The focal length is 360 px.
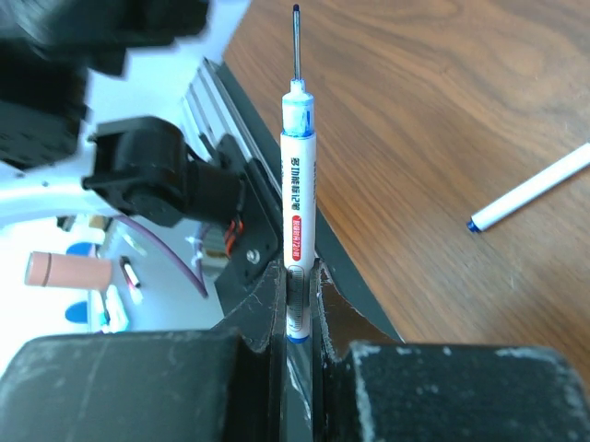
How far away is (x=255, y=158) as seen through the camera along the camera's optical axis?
41.5cm

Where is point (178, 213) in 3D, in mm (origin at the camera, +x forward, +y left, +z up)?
(334, 114, 13)

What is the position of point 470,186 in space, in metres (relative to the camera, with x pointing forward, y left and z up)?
(0.227, -0.106, 0.025)

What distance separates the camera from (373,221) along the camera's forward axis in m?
0.28

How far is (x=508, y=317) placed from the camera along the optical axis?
19.8cm

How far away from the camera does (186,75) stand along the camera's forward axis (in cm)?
58.3

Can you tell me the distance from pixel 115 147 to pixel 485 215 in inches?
11.51

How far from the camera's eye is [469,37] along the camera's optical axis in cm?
24.6

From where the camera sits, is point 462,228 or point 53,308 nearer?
point 462,228

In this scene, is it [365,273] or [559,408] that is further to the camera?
[365,273]

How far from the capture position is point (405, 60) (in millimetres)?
285

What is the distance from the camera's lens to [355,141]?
1.011 feet

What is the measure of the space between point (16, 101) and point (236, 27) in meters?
0.43

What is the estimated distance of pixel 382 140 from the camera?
0.940 feet

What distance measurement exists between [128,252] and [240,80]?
37.2 centimetres

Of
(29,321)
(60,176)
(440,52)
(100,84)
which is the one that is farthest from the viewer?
(29,321)

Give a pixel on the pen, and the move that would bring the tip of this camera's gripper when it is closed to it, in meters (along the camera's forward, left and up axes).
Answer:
(297, 184), offset (-0.032, 0.000, 0.031)

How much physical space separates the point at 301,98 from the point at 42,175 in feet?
0.95
